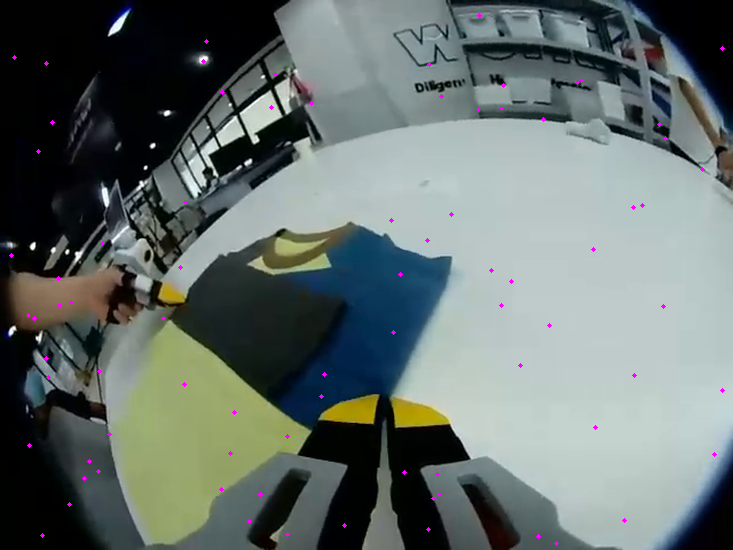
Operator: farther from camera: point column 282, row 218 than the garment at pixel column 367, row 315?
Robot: Yes.
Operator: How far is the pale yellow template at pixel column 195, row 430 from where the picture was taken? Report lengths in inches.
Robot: 5.2 inches.
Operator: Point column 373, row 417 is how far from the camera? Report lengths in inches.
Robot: 3.3 inches.
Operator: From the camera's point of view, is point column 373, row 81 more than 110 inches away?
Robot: No.
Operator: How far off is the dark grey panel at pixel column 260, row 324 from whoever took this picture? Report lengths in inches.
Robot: 7.5 inches.
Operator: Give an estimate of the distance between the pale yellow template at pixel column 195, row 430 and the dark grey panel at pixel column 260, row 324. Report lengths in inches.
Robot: 4.6 inches.
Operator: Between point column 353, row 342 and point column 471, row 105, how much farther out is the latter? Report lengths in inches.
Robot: 60.9 inches.
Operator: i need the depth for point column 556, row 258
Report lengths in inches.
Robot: 5.9 inches.
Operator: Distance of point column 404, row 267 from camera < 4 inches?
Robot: No.
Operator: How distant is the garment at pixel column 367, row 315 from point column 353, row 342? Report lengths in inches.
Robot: 0.8 inches.
